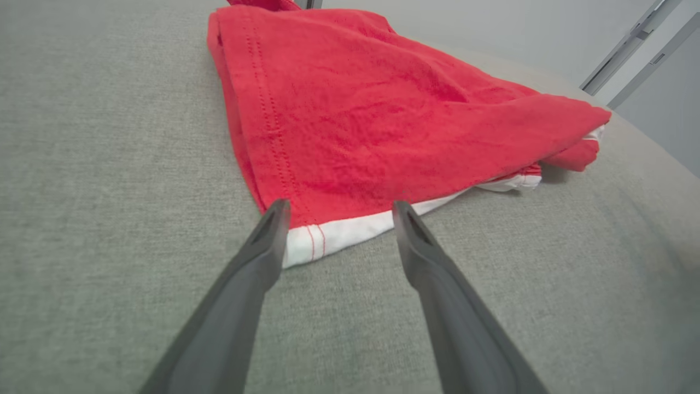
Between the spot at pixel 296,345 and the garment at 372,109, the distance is 4.8 in.
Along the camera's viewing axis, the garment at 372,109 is 6.0 in out.
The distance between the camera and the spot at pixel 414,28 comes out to 26.8 in.
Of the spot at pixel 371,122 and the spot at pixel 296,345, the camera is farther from the spot at pixel 371,122.
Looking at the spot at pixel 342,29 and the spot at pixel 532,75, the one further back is the spot at pixel 532,75.
